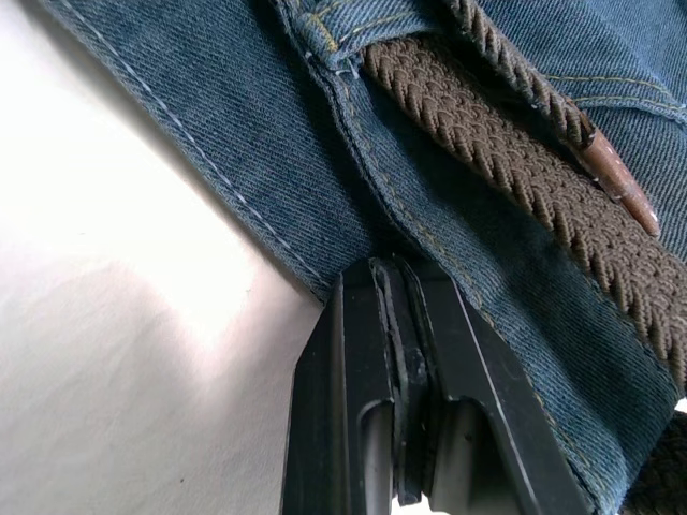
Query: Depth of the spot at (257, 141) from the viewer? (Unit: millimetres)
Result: 92 mm
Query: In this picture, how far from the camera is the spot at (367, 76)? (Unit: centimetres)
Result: 8.8 cm
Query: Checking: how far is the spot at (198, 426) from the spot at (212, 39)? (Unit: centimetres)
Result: 8.0 cm
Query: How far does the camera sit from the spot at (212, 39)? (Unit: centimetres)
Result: 8.8 cm
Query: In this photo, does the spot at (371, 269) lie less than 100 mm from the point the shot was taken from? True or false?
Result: true
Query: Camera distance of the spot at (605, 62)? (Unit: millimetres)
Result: 117 mm
